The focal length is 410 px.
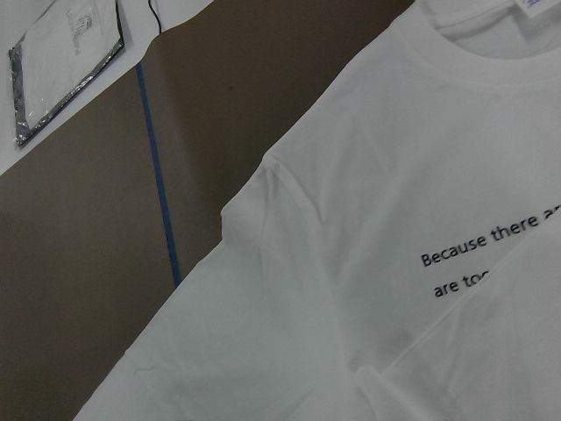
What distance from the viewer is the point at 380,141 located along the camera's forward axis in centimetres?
33.3

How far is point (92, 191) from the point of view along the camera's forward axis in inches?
20.70

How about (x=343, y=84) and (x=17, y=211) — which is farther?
(x=17, y=211)

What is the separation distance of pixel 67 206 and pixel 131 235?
140mm

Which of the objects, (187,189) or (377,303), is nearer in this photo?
(377,303)

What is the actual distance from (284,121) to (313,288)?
160 millimetres

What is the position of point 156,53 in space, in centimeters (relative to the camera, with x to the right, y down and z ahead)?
(-15.5, -19.3, 50.1)

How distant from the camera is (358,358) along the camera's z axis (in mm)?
315

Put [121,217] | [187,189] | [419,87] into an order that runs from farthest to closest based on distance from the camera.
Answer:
[121,217], [187,189], [419,87]

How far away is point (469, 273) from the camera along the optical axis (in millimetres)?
285

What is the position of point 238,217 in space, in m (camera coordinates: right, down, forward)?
(-0.042, 0.008, 0.394)

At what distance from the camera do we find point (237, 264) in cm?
38.7

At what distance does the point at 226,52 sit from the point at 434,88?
23.1 cm

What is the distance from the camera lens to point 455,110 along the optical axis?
0.307 m

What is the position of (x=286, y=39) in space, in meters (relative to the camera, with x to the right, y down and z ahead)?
(0.005, -0.169, 0.403)

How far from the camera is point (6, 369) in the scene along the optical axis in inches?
22.25

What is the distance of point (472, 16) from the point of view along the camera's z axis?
1.018 feet

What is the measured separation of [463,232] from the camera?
291 mm

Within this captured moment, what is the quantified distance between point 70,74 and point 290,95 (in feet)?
1.980

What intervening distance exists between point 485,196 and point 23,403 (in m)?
0.607

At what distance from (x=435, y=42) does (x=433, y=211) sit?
5.35 inches

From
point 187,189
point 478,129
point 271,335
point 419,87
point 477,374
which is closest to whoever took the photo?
point 477,374

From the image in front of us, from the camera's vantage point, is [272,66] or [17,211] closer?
[272,66]
